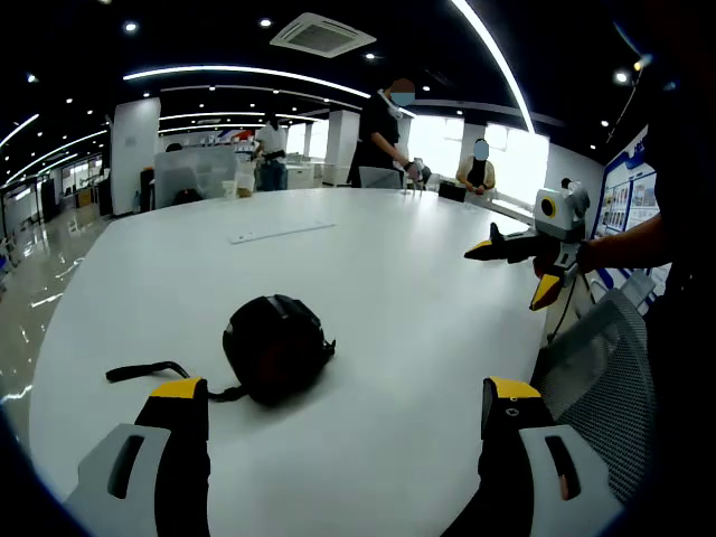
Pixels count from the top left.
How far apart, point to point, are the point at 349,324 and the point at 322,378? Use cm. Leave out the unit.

9.2

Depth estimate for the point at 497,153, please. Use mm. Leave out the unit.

3894

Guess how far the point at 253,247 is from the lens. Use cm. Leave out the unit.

48.0

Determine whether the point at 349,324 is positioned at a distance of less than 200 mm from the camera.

No

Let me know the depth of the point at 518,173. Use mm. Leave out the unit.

3658

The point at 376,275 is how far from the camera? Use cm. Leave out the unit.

43.1

